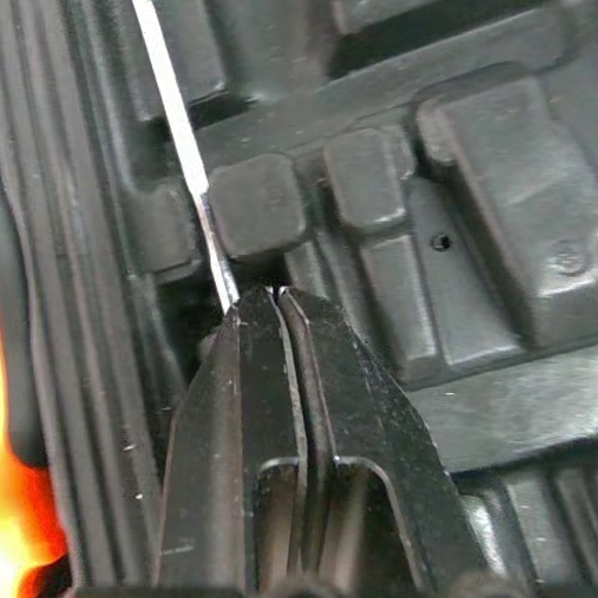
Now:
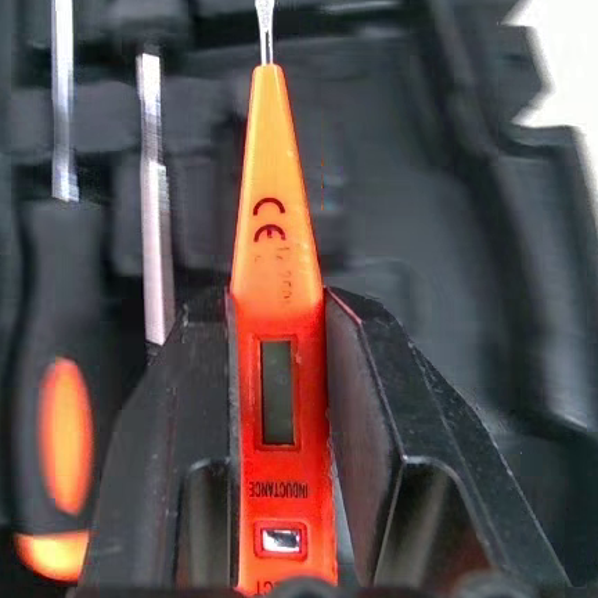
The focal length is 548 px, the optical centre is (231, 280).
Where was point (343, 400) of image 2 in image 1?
on the gripper
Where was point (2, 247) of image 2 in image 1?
[170, 399]
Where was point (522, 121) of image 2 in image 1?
out of view
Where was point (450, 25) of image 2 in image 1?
out of view
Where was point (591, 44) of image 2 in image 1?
out of view
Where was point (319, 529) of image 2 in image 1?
out of view
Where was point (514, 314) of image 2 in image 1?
out of view
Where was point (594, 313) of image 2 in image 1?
out of view
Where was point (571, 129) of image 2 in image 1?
out of view
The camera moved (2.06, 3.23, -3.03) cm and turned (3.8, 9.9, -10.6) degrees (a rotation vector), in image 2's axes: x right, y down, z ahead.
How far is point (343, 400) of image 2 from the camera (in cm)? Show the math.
Match in image 1: it moves with the camera, so can't triangulate
Estimated depth ≈ 7.9 cm
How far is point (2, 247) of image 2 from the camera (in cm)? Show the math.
Match in image 1: (170, 399)
Lens distortion: small
Without the rotation = (170, 399) rotated by (-3.8, -9.9, 10.6) degrees = (44, 420)
Parallax in y = 420 − 247 = 173 px
Pixels from centre = 420 − 280 = 140 px
Depth = (focal length × move down − pixels from centre × move ahead) ÷ parallax = (548 × 3.23 − 140 × (-3.03)) ÷ 173 = (1770.04 − (-424.2)) ÷ 173 = 2194.24 ÷ 173 = 12.7 cm
